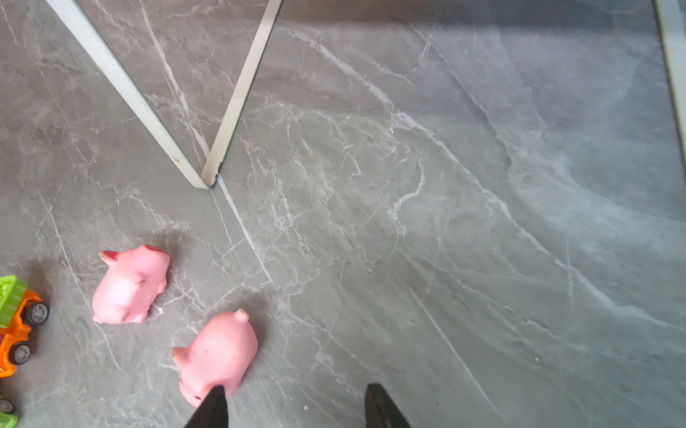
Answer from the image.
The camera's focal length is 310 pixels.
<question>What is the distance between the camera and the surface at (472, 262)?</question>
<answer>I'd say 184 millimetres.</answer>
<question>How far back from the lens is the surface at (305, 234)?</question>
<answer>Close to 191 millimetres.</answer>
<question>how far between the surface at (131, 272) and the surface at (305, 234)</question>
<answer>Around 100 millimetres, point to point.</answer>
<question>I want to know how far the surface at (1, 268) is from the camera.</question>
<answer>Somewhere near 182 millimetres.</answer>
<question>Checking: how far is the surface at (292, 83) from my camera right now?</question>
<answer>239 millimetres from the camera.</answer>
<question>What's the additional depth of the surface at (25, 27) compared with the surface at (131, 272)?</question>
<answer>134 millimetres, approximately.</answer>
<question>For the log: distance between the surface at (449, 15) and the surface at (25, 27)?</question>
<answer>The distance is about 420 millimetres.</answer>
